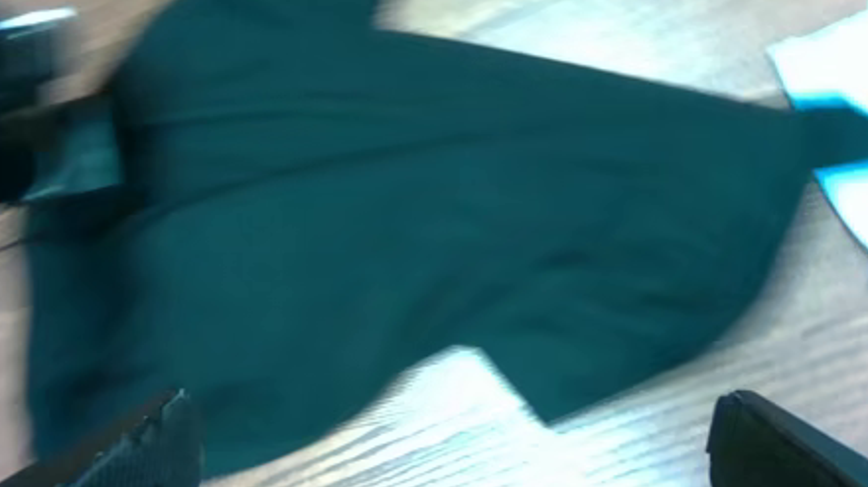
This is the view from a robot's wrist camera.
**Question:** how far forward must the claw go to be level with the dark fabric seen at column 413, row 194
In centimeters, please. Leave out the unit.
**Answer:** 37.6

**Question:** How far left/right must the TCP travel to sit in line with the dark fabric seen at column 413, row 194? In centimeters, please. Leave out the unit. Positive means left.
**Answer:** +3.4

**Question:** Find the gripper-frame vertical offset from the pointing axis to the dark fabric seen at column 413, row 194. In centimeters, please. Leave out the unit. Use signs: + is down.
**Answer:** +13.8

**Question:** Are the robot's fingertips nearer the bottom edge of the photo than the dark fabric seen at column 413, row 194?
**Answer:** yes

